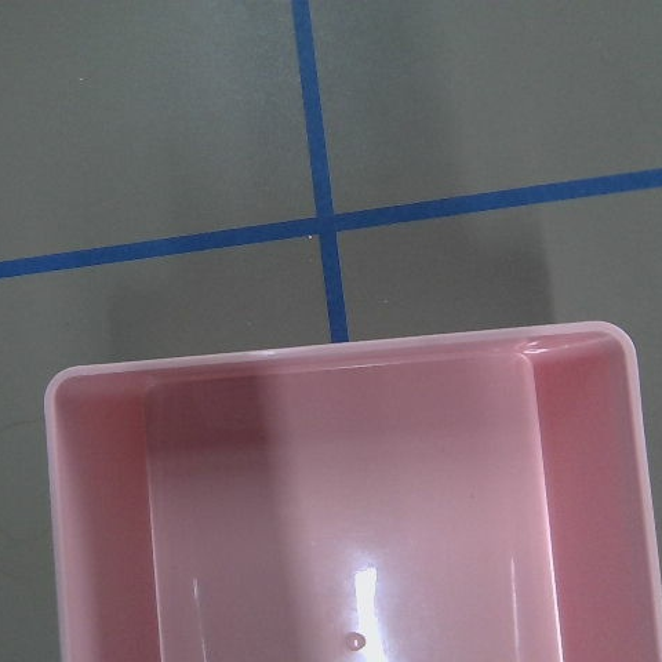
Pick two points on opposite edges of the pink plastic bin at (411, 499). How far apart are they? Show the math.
Actual size ~ 24.5 cm
Edge pixels: (53, 530), (648, 490)
Size in the image = sqrt((648 - 53)**2 + (530 - 490)**2) = 596 px
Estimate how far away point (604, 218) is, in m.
0.357
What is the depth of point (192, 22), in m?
0.385
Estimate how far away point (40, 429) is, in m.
0.384
